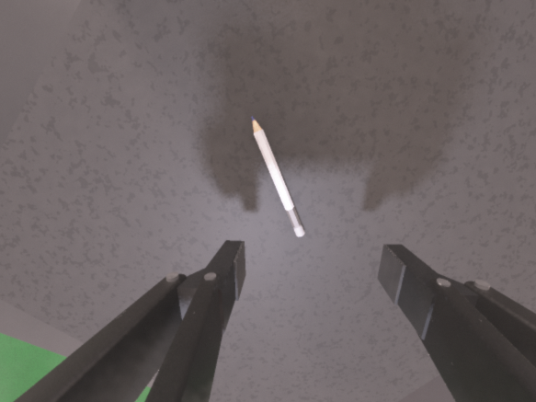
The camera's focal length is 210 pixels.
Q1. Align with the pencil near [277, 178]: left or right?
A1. I'm going with left.

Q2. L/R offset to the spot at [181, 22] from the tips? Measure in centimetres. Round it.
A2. It's 8 centimetres left.

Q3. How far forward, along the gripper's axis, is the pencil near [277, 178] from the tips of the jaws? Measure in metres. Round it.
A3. 0.05 metres ahead.

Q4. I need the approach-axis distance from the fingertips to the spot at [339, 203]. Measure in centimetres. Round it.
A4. About 6 centimetres, forward only.

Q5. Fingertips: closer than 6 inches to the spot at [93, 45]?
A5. no

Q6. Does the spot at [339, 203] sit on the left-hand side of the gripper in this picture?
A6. no

